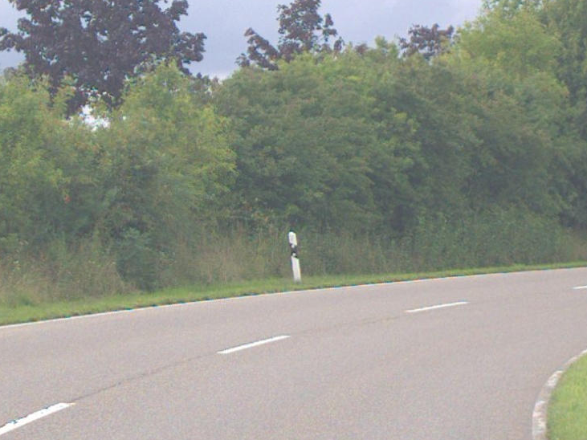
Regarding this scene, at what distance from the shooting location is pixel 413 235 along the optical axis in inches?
2578

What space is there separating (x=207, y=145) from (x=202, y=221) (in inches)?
76.5

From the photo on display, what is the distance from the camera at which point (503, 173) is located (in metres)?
72.4

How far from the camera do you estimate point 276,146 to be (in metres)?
58.1

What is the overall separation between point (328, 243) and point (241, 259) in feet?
17.3

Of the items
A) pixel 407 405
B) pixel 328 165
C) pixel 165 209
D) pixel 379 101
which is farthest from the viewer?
pixel 379 101

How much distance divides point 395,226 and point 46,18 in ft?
38.8

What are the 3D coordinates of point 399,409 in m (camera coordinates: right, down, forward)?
(0.84, 1.50, 21.95)

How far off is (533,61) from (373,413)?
54.7 metres

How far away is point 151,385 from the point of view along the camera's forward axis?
24.4 m

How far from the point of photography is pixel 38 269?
45758mm

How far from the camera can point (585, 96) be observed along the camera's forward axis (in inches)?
2977

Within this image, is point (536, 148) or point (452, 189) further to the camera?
point (536, 148)

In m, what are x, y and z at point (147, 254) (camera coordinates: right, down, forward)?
(-2.59, 0.60, 48.73)

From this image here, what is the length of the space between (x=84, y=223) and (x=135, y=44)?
767 inches

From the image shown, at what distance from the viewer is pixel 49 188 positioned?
46.1 m

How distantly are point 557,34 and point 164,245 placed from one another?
29.3 m

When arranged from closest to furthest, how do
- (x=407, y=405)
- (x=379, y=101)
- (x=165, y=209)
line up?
(x=407, y=405)
(x=165, y=209)
(x=379, y=101)

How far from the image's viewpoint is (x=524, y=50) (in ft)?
246

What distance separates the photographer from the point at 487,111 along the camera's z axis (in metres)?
67.4

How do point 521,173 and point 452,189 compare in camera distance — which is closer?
point 452,189

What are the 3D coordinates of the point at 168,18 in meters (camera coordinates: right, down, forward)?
(-3.15, -5.04, 69.34)

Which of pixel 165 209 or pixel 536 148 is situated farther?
pixel 536 148
